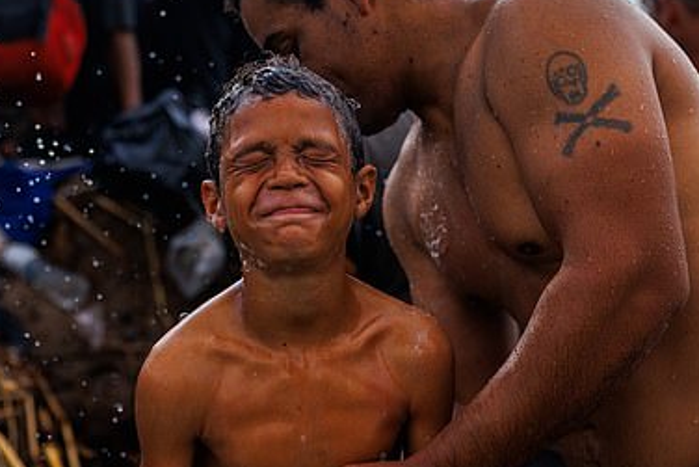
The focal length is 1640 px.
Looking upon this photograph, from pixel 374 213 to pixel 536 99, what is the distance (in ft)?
6.17

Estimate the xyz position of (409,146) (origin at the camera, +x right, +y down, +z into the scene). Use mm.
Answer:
(116, -168, 3167)

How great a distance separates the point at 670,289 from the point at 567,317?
0.57 feet

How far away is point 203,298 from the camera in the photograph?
5699 mm

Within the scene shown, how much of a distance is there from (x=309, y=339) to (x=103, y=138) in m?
3.36

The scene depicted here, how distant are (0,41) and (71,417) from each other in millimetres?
1521

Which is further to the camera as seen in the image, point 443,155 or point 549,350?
point 443,155

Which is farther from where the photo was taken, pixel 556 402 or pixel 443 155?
pixel 443 155

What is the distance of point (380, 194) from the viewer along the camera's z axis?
454cm

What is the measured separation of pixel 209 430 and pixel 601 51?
2.87 ft

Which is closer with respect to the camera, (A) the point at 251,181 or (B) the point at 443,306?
(A) the point at 251,181

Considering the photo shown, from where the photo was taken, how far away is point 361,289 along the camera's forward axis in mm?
2781

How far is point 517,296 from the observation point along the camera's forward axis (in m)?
2.83

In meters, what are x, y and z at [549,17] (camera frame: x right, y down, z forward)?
(0.31, -0.34, 2.58)

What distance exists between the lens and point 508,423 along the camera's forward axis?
2.41 metres

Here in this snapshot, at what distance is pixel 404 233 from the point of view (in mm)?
3217

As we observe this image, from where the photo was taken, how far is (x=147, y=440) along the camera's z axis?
267cm

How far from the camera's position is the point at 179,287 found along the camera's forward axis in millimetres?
5728

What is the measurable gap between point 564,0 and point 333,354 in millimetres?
682

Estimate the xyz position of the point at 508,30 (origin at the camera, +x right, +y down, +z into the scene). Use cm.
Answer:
(25, -32, 261)

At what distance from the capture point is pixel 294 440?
2.68 metres
